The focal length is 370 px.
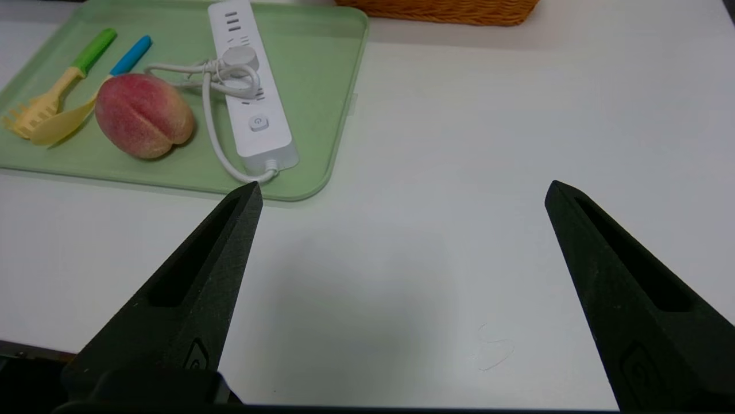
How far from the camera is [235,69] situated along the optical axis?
0.342 m

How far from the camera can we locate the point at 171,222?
0.321 metres

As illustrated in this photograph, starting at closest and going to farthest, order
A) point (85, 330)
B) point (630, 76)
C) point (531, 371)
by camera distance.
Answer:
point (531, 371)
point (85, 330)
point (630, 76)

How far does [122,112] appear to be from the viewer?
29.9cm

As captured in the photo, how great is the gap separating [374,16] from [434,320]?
0.361m

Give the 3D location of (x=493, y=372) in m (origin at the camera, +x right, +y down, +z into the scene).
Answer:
(0.083, 0.110, 0.250)

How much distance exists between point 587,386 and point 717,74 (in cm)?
35.1

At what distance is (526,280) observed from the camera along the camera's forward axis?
280 millimetres

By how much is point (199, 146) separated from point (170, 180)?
4.3 cm

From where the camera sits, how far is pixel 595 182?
0.319 metres

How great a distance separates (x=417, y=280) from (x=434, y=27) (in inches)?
12.07

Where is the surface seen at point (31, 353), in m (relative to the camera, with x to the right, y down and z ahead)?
(-0.253, 0.108, 0.276)

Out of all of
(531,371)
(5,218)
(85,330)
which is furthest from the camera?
(5,218)

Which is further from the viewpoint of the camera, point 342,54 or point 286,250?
point 342,54

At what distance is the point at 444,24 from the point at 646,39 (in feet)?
0.723

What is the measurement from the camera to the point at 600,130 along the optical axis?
0.345m

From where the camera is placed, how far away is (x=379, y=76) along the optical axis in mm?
395

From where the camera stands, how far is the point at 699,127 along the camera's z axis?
34.1 cm

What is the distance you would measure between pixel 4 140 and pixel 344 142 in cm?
34.8

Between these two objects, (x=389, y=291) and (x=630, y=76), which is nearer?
(x=389, y=291)

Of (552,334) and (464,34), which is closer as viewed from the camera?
(552,334)

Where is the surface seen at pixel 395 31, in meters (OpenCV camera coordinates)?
(0.029, -0.206, 0.430)

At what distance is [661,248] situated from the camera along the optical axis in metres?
0.287
